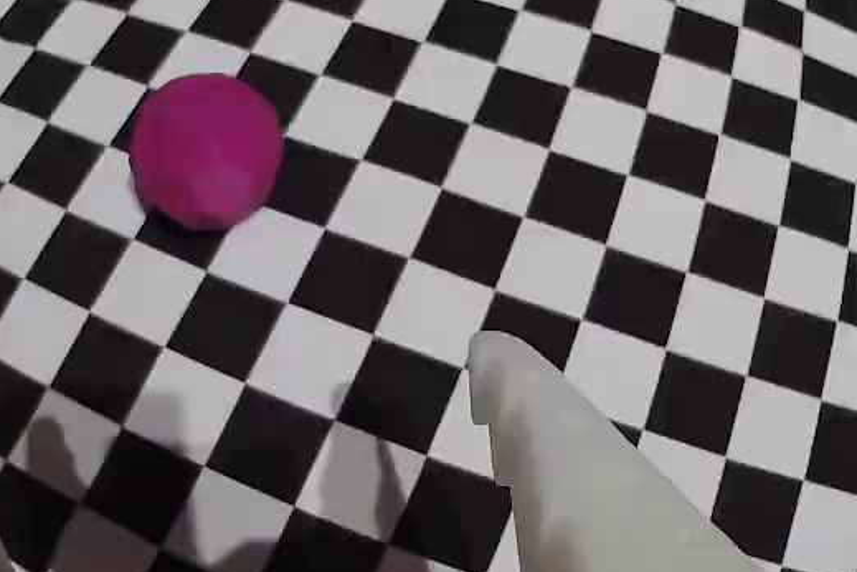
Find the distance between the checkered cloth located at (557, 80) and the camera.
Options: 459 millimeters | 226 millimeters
226 millimeters
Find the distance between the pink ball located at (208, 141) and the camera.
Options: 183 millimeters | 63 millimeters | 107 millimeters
183 millimeters
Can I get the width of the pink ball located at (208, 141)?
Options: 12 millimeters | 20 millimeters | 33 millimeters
33 millimeters
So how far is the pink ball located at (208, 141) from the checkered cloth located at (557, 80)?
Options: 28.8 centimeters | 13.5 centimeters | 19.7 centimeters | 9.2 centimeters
9.2 centimeters
